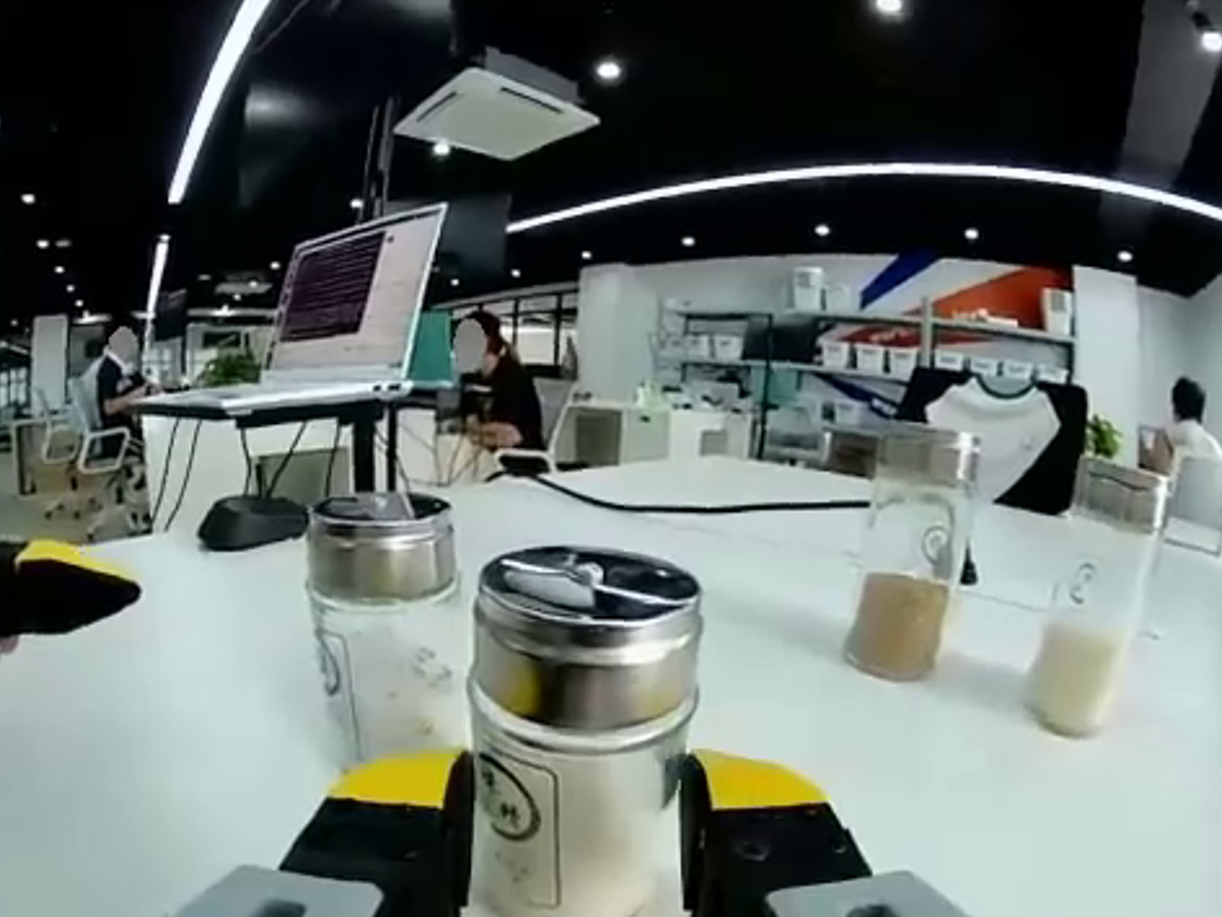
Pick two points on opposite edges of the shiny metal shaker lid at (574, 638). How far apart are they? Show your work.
Physical span ≈ 3.8 cm
Opposite edges: (475, 638), (697, 638)
Apparent span = 697 - 475 = 222 px
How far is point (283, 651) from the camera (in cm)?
22.7
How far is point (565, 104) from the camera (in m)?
2.42
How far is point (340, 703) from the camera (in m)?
0.14
